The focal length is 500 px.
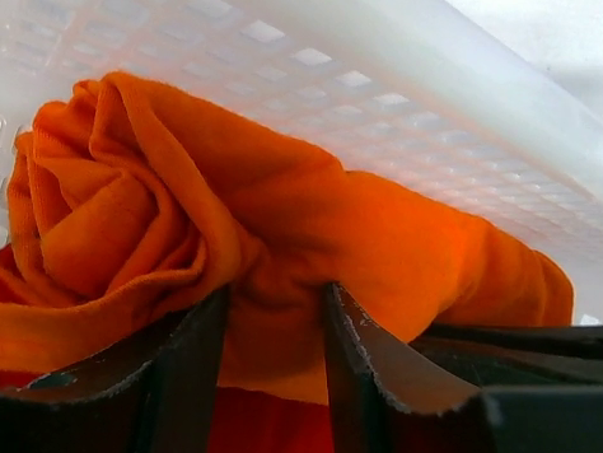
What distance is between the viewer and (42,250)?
111mm

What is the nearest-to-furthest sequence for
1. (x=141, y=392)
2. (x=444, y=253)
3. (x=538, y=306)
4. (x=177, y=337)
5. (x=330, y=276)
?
1. (x=141, y=392)
2. (x=177, y=337)
3. (x=330, y=276)
4. (x=444, y=253)
5. (x=538, y=306)

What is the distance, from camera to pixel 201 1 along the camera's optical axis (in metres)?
0.080

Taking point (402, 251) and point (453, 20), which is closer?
point (453, 20)

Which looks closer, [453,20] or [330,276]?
[453,20]

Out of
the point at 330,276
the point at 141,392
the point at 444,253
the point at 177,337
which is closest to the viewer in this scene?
the point at 141,392

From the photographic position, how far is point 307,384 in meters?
0.156

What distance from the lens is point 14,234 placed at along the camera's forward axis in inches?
4.66

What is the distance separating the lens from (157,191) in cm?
11.7

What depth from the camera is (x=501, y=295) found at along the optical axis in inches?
7.51

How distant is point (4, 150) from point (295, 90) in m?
0.096

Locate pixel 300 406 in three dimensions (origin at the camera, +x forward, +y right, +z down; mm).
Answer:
(171, 0, 62)

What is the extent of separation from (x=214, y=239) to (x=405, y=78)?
5.8 centimetres

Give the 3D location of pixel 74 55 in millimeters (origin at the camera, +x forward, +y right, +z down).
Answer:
(117, -54, -41)

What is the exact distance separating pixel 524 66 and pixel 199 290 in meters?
0.087

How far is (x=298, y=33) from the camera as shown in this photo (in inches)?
3.30

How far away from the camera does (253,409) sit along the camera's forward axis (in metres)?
0.163

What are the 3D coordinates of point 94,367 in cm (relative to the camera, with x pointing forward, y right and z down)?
(8.1, -3.4, 2.3)

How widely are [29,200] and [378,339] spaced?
3.55 inches

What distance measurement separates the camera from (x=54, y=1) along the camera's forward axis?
92mm

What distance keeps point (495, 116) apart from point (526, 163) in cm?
2.7

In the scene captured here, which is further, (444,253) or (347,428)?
(444,253)

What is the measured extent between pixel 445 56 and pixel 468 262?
0.344 feet
